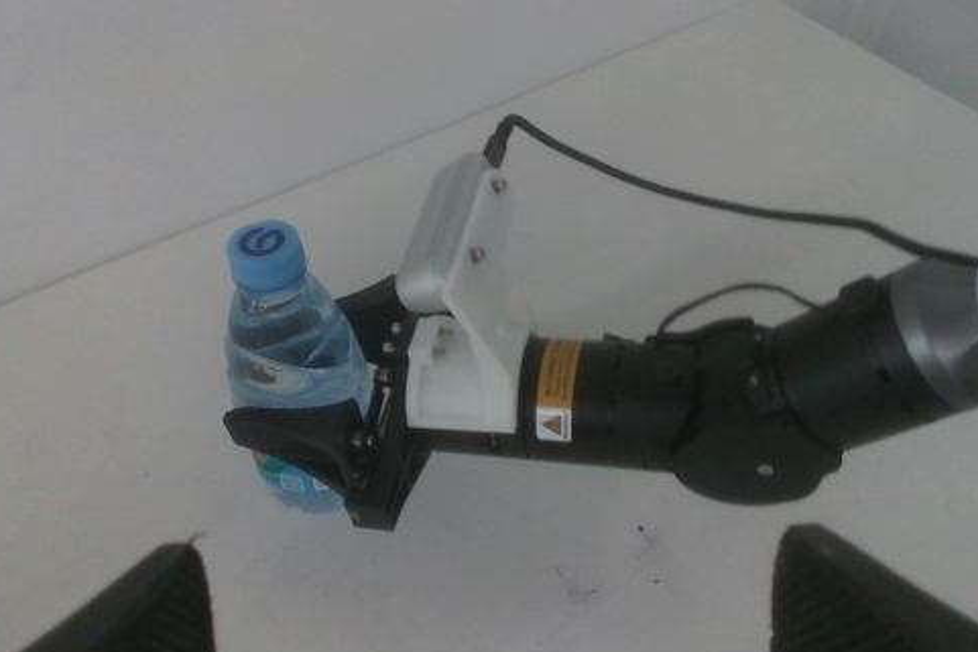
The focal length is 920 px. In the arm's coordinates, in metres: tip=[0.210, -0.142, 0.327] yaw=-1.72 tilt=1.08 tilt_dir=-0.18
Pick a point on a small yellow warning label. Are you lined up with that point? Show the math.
Small yellow warning label: pixel (554, 397)
Where the gripper would land, going straight down: below the picture
Error right in the picture ≈ 0.044 m
Error up in the picture ≈ 0.180 m
Picture right, in the arm's axes = (cos(yaw), sin(yaw)) = (cos(-1.72), sin(-1.72)) = (-0.149, -0.989)
Picture up, in the arm's axes = (-sin(yaw), cos(yaw)) = (0.989, -0.149)
Move = error right × picture right + error up × picture up = 0.044 × (-0.149, -0.989) + 0.180 × (0.989, -0.149) = (0.171, -0.070) m
Target = tip + move = (0.210, -0.142) + (0.171, -0.070) = (0.381, -0.212) m
Length of the move = √(0.171² + (-0.070)²) = 0.185 m
Lined up (within 0.02 m)? 0.185 ≥ 0.02, so no
